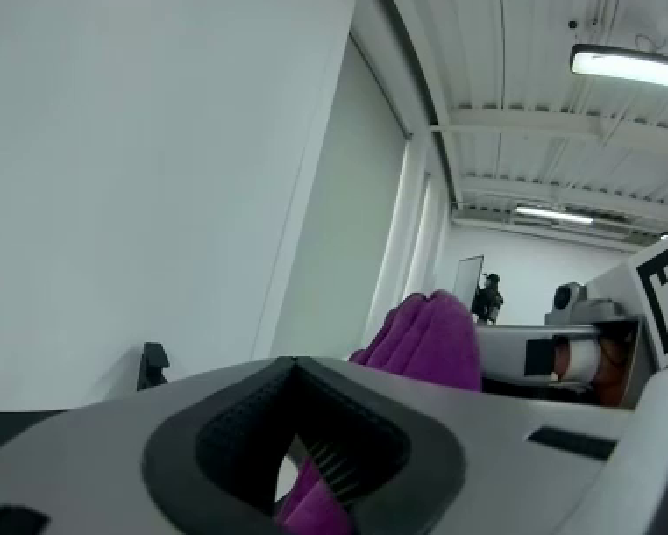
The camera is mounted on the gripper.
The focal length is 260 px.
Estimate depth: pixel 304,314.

153cm

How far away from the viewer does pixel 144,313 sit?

53cm

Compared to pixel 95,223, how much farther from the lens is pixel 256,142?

31cm

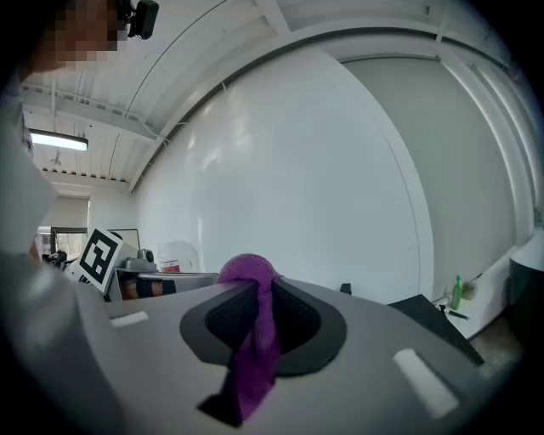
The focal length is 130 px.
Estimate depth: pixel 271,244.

73cm

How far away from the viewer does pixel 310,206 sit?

65cm

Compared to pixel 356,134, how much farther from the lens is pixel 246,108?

30cm

